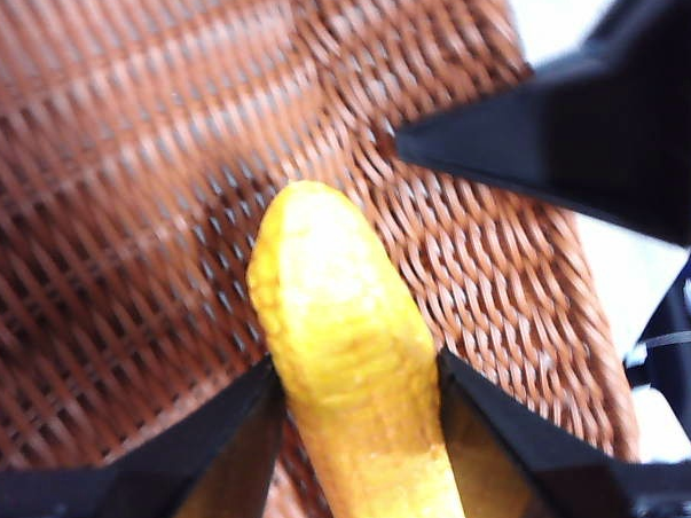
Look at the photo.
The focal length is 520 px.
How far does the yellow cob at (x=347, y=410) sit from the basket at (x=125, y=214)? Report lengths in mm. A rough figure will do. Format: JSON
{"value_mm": 100}
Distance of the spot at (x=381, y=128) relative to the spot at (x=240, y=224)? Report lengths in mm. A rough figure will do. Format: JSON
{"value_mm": 65}
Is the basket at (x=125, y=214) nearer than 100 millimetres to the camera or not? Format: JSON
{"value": false}
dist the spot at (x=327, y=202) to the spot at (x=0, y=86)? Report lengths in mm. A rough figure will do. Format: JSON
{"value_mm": 107}
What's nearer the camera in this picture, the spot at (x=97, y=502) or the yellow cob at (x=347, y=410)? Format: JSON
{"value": "spot at (x=97, y=502)"}
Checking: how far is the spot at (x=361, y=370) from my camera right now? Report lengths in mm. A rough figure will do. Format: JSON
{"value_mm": 154}
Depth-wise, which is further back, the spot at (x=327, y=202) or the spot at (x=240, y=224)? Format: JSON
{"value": "spot at (x=240, y=224)"}
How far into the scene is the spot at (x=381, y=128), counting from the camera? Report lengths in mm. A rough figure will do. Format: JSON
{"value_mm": 202}
